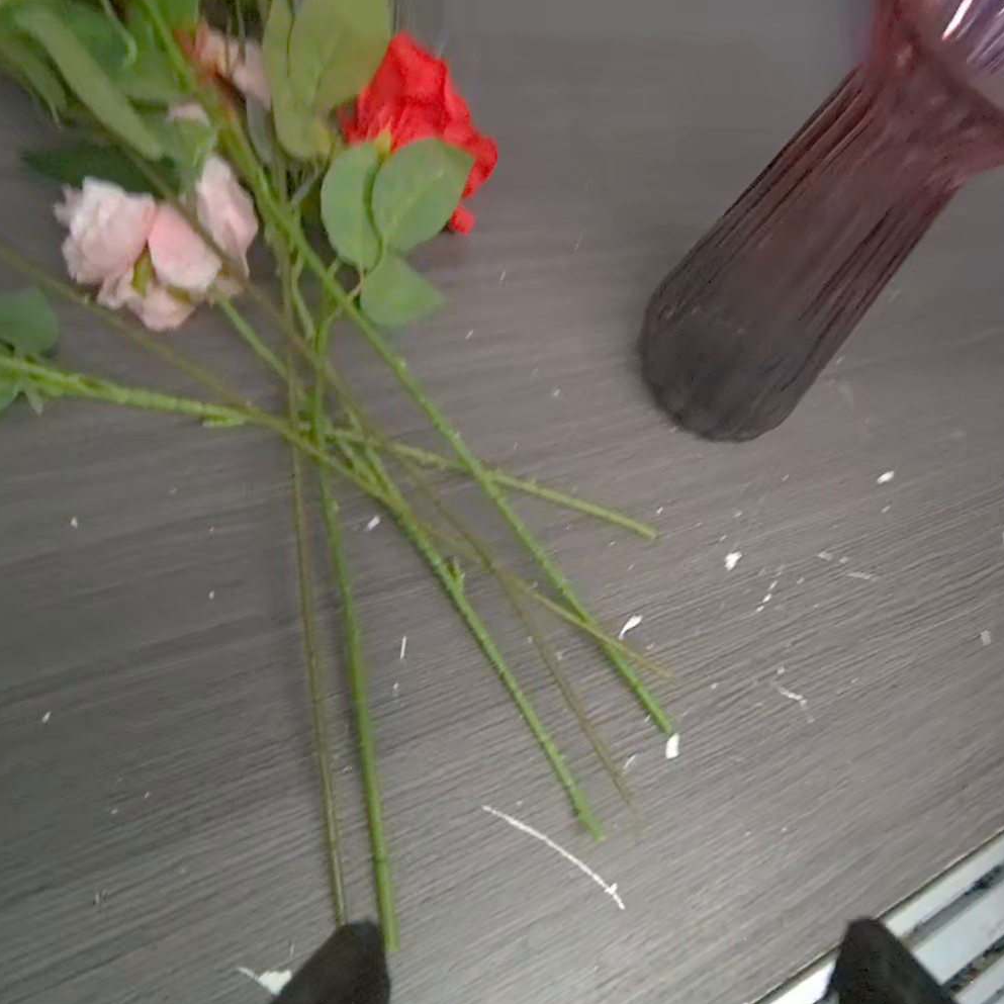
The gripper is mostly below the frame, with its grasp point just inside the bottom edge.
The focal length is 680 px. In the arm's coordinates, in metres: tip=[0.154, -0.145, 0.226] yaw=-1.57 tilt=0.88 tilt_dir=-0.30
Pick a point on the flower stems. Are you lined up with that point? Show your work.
Flower stems: pixel (360, 680)
Going straight down, the gripper lands at: (422, 894)
Gap right in the picture ≈ -0.034 m
Gap up in the picture ≈ 0.081 m
Picture right, in the arm's axes = (cos(yaw), sin(yaw)) = (cos(-1.57), sin(-1.57)) = (0.001, -1.000)
Picture up, in the arm's axes = (-sin(yaw), cos(yaw)) = (1.000, 0.001)
Move = gap right * picture right + gap up * picture up = -0.034 * (0.001, -1.000) + 0.081 * (1.000, 0.001) = (0.081, 0.034) m
Goal = tip + move = (0.154, -0.145) + (0.081, 0.034) = (0.235, -0.111) m
Distance to move = sqrt(0.081^2 + 0.034^2) = 0.088 m
Lined up (within 0.02 m)? 0.088 >= 0.02, so no
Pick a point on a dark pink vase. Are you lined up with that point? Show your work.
Dark pink vase: pixel (847, 227)
Going straight down, the gripper lands at: (422, 894)
Gap right in the picture ≈ 0.136 m
Gap up in the picture ≈ 0.244 m
Picture right, in the arm's axes = (cos(yaw), sin(yaw)) = (cos(-1.57), sin(-1.57)) = (0.001, -1.000)
Picture up, in the arm's axes = (-sin(yaw), cos(yaw)) = (1.000, 0.001)
Move = gap right * picture right + gap up * picture up = 0.136 * (0.001, -1.000) + 0.244 * (1.000, 0.001) = (0.244, -0.136) m
Goal = tip + move = (0.154, -0.145) + (0.244, -0.136) = (0.398, -0.281) m
Distance to move = sqrt(0.244^2 + (-0.136)^2) = 0.279 m
Lined up (within 0.02 m)? 0.279 >= 0.02, so no
